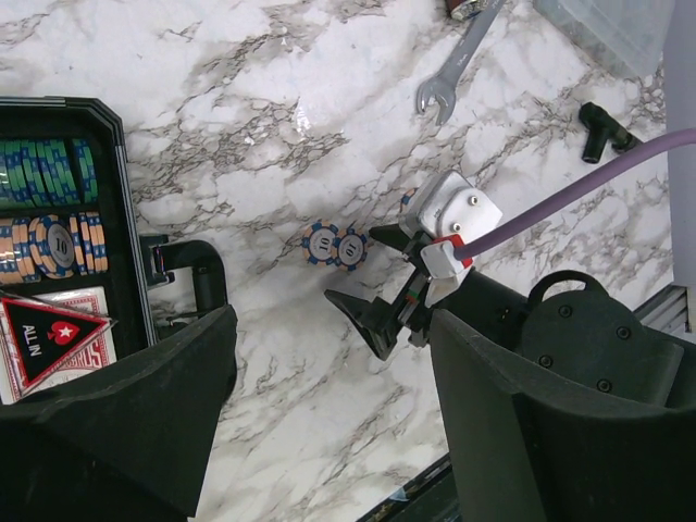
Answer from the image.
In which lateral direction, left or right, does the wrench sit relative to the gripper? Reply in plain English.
Right.
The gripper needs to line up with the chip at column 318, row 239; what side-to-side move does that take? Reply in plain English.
0.9 in to the left to line up with the chip at column 318, row 239.
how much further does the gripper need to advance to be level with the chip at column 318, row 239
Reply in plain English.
That'd be 7.2 in.
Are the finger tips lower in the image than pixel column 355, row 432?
No.
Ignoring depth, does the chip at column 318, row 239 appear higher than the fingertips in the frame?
Yes.
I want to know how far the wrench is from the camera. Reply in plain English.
Approximately 16.6 in.
